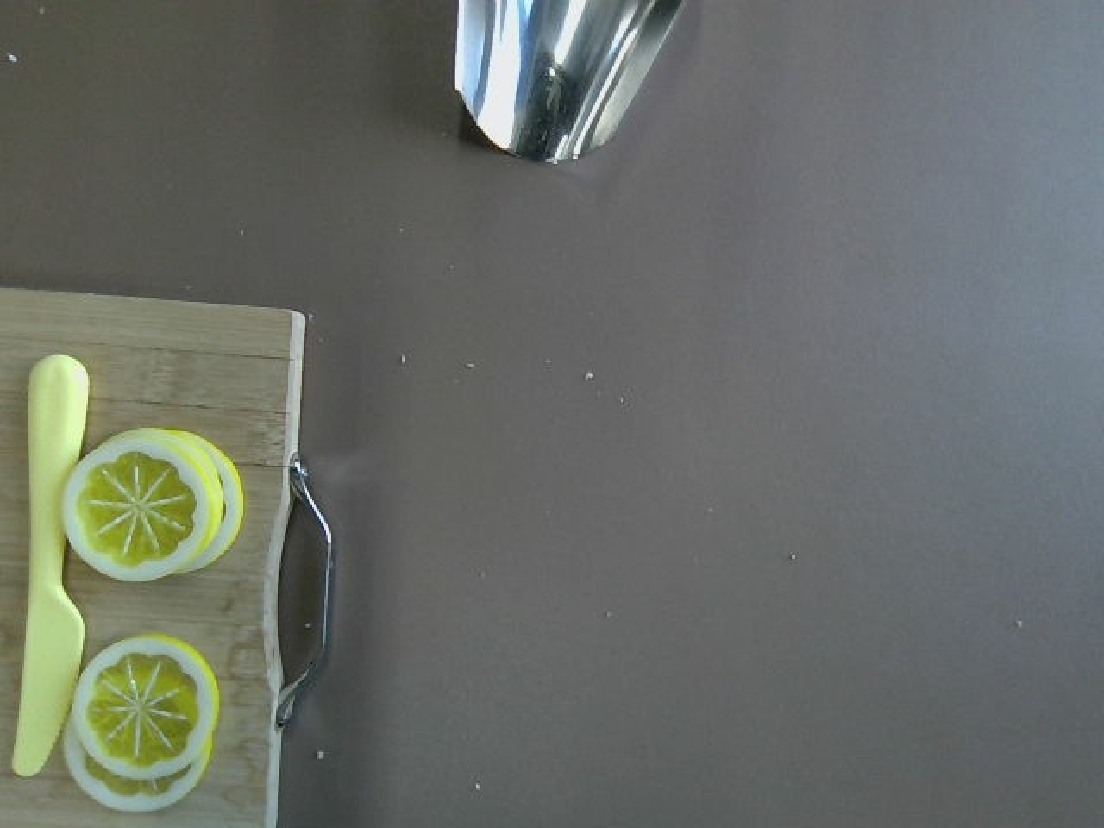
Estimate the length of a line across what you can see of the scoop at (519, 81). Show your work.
Physical size ≈ 7.6 cm
Edge pixels: (454, 81), (642, 81)
Size in pixels = 642 - 454 = 188 px
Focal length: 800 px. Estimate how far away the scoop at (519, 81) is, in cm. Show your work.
Depth = focal length · physical size / size in pixels = 800 · 7.6 / 188 = 32.3 cm
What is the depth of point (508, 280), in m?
0.34
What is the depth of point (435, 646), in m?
0.35
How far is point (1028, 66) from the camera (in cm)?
34.7
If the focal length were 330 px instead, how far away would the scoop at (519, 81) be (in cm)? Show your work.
Depth = focal length · physical size / size in pixels = 330 · 7.6 / 188 = 13.3 cm
